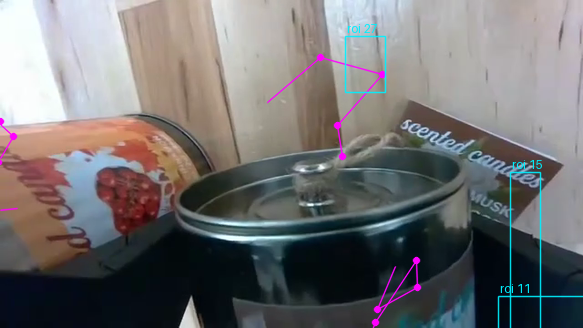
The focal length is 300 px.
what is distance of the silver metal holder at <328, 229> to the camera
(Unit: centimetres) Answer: 6.0
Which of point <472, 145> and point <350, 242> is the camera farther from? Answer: point <472, 145>
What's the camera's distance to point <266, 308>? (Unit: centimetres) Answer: 6.6
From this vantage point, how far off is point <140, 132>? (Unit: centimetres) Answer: 11.6
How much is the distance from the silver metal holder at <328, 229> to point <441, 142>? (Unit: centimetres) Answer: 7.0
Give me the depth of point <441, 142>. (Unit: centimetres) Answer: 10.7
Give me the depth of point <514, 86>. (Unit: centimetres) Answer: 10.4
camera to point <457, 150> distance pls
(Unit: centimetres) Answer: 10.6
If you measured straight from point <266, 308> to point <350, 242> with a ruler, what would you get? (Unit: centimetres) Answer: 2.5
